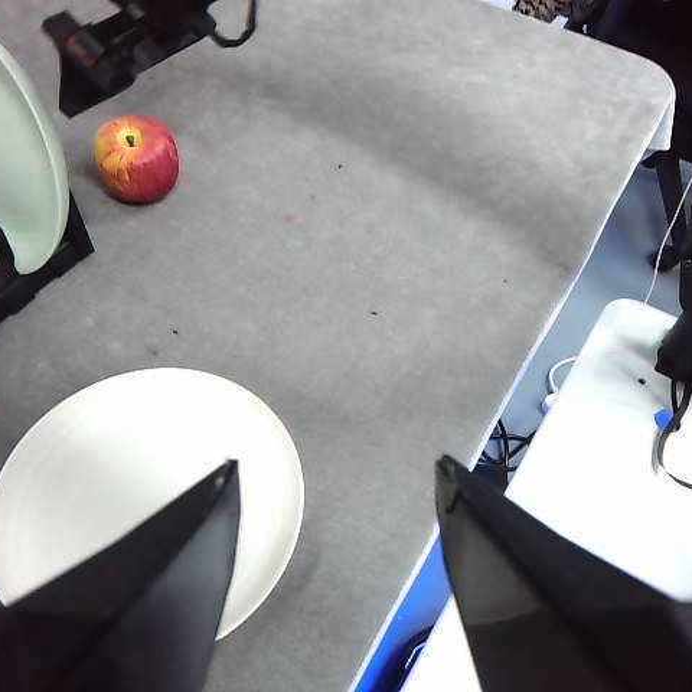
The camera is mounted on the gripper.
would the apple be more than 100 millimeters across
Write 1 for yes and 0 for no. 0
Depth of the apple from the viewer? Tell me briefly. Measured from the camera, the apple is 567 millimeters away.
